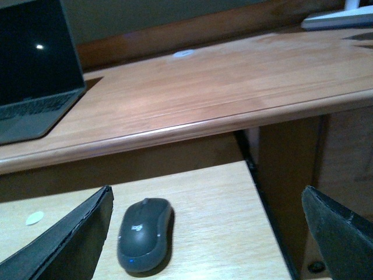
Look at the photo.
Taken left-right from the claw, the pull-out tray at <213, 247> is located 0.020 metres to the right.
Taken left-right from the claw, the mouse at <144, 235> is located 0.050 metres to the left.
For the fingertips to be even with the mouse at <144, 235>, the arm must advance 0.079 metres.
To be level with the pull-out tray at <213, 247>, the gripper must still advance 0.079 metres.
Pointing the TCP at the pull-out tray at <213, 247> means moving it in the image down.
